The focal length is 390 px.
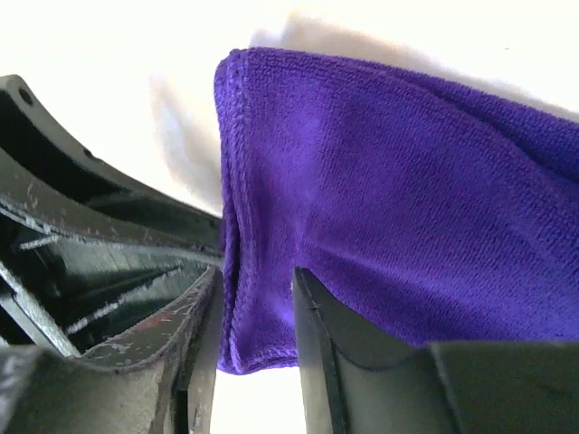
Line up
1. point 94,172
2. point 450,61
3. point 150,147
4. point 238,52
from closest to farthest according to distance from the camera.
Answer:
1. point 450,61
2. point 238,52
3. point 94,172
4. point 150,147

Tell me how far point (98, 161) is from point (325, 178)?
99 mm

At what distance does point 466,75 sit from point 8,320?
16.4cm

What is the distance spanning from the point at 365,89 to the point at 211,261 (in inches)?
3.31

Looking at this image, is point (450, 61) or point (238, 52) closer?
point (450, 61)

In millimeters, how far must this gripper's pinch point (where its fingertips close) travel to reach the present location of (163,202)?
53

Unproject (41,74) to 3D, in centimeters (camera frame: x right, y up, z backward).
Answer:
(-15.0, 8.6, -22.8)

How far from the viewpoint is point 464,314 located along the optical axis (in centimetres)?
13.9

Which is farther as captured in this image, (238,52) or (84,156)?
(84,156)

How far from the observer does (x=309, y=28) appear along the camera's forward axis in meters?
0.127

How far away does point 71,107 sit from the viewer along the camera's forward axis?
8.91 inches

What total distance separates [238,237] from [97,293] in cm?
5.8

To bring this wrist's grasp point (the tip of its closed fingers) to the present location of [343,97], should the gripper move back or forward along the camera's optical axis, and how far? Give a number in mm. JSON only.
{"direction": "back", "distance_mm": 25}

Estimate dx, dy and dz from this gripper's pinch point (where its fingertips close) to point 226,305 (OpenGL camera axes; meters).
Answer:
(-0.015, -0.016, -0.015)

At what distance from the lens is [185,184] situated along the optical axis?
0.662 ft

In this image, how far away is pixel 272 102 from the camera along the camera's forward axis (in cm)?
13.4

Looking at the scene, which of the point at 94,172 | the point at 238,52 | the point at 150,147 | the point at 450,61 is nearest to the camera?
the point at 450,61

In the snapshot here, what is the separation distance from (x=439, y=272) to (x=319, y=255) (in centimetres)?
4.5

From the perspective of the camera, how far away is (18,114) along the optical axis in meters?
0.137

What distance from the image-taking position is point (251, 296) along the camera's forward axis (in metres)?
0.163

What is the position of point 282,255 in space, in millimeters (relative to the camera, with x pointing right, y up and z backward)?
(-3, -16, -163)

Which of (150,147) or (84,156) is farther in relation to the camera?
(150,147)

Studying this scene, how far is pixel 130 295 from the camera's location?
14.8cm

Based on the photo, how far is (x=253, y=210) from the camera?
0.500 feet

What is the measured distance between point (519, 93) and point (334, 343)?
0.082 meters

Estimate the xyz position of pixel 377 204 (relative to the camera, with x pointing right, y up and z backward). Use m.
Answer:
(0.030, 0.004, -0.137)

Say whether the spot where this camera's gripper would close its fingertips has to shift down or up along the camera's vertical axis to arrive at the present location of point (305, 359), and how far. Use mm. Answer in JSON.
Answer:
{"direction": "down", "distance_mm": 21}
